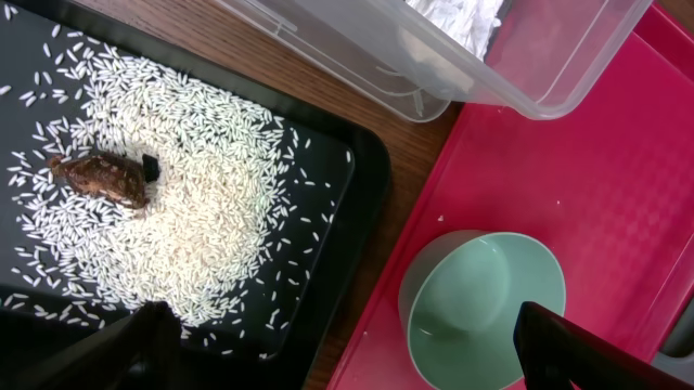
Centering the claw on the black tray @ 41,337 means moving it 18.2 cm to the left and 9.5 cm down.
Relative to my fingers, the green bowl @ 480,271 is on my right.
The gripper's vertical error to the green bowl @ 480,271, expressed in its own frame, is 10.3 cm down.
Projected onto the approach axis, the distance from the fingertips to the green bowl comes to 15.1 cm.
